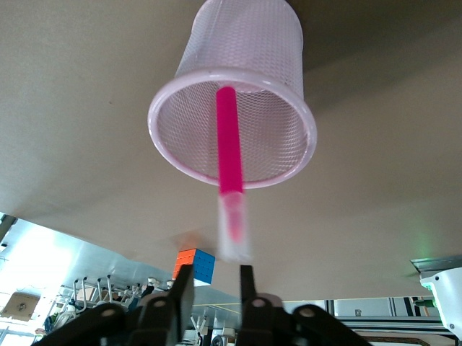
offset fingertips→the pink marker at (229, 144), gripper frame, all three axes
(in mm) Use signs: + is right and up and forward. 8, 80, -13
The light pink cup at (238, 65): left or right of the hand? right
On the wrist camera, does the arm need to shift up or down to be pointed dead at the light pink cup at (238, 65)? up
